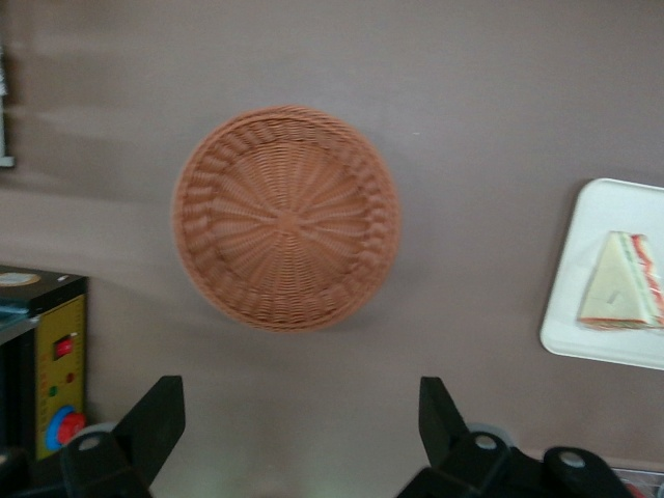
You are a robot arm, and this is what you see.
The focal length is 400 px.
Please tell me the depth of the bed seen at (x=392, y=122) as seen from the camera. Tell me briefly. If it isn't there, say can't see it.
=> can't see it
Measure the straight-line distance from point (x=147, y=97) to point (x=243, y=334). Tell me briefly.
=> approx 35.8 centimetres
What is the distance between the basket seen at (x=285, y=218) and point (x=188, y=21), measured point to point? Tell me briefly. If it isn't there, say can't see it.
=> About 28.5 centimetres, straight-line.
